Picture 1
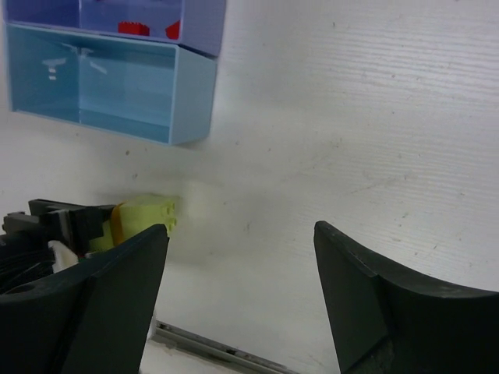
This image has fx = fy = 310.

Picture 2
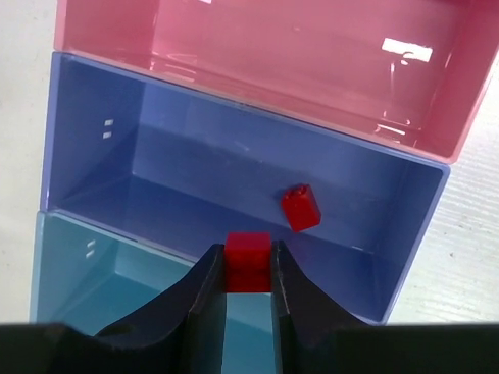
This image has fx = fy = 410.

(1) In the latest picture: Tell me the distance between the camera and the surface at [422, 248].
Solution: approximately 23 cm
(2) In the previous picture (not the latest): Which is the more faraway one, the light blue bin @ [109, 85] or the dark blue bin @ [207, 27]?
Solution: the light blue bin
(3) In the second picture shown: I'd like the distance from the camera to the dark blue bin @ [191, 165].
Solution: approximately 25 cm
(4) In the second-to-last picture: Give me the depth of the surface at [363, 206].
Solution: approximately 28 cm
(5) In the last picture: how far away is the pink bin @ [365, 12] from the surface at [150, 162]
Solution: approximately 15 cm
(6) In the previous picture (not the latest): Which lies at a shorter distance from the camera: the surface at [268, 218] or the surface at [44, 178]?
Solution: the surface at [268, 218]
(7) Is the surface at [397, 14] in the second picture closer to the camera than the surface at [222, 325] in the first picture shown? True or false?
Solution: true
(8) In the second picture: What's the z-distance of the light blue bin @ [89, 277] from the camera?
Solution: approximately 25 cm
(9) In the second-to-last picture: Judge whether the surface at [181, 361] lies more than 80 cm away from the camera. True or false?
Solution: false
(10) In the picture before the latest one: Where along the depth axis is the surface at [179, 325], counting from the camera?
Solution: approximately 38 cm
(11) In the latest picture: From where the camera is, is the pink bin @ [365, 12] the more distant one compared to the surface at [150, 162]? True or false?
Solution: false
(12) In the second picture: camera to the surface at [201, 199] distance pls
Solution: approximately 25 cm
